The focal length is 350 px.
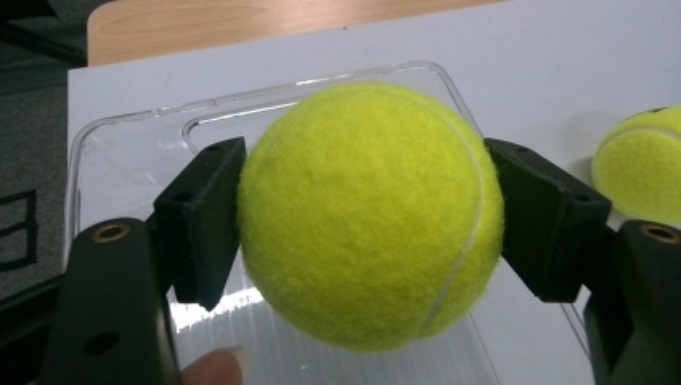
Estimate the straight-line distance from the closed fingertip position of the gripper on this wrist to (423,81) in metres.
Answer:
0.179

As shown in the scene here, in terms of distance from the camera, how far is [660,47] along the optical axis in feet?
0.954

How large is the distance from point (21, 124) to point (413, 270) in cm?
133.2

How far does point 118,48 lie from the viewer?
28.7 cm

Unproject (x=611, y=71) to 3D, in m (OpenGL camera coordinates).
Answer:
(0.215, 0.097, -0.275)

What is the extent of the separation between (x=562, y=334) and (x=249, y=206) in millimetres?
187

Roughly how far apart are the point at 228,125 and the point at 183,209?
16.9cm

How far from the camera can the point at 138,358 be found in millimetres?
48

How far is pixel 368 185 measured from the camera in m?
0.078

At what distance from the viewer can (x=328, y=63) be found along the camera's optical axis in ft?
0.861

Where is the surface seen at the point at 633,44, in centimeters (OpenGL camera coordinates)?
(24.6, 12.5, -29.1)

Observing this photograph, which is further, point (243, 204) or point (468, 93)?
point (468, 93)

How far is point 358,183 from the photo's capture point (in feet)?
0.258

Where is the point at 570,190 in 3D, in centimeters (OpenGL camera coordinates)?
(5.2, 0.1, -7.8)

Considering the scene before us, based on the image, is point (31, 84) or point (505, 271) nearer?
point (505, 271)

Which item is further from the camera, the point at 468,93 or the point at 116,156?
the point at 468,93

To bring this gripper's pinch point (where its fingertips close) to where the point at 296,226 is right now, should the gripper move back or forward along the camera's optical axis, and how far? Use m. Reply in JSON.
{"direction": "back", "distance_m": 0.025}

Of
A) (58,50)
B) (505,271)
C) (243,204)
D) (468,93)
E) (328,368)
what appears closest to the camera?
(243,204)

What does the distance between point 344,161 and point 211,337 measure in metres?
0.139

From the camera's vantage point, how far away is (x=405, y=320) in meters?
0.082

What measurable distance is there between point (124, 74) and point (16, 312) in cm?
23.3

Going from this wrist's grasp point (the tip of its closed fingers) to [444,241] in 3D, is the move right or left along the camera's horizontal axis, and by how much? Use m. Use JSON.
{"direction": "right", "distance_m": 0.019}

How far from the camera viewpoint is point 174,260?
79 millimetres

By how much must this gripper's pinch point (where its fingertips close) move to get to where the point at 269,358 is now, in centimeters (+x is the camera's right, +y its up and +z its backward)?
(-4.0, -8.6, -6.3)

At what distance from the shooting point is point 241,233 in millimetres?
95

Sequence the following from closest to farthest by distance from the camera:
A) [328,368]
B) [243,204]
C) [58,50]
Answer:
1. [243,204]
2. [328,368]
3. [58,50]
